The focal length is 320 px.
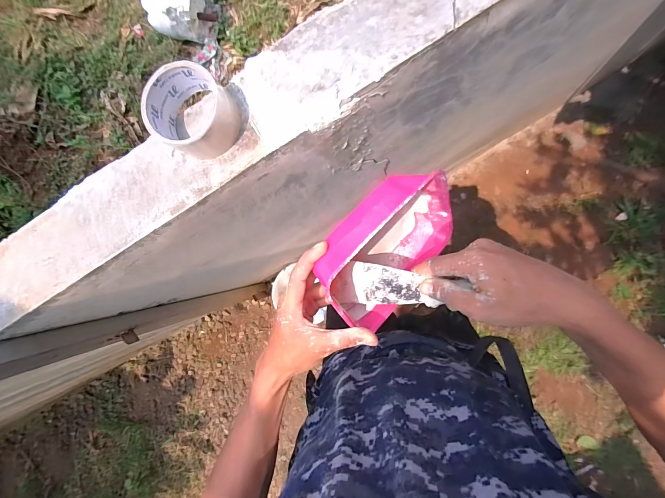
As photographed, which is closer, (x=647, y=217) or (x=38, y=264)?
(x=38, y=264)

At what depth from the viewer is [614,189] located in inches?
45.93

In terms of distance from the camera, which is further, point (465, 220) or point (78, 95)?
point (78, 95)

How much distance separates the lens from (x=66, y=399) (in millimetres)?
1418

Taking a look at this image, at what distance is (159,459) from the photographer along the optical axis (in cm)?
132.9

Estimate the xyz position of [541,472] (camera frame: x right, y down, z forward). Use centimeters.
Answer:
(15.6, 16.7, 23.5)

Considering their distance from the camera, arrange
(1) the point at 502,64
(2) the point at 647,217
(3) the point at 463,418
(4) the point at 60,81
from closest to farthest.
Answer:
(3) the point at 463,418 < (1) the point at 502,64 < (2) the point at 647,217 < (4) the point at 60,81

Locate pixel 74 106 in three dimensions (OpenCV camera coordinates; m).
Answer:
(-1.182, -0.654, 1.442)

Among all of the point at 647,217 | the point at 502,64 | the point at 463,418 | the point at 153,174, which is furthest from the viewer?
the point at 647,217

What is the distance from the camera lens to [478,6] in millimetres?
318

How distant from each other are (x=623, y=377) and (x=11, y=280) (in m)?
0.657

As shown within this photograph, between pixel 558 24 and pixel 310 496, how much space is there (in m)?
0.632

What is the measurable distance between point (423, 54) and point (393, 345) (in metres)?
0.375

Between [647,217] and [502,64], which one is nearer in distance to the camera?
[502,64]

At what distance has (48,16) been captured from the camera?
1.442 metres

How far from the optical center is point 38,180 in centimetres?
147.5

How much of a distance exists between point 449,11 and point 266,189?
287 millimetres

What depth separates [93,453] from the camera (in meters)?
1.398

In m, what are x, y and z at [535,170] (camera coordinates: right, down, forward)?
(0.782, -0.304, 1.213)

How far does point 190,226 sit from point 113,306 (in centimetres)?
28.5

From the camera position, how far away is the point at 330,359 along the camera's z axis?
0.524 meters

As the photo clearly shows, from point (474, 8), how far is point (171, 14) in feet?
4.490

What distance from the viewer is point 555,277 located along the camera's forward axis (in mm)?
252
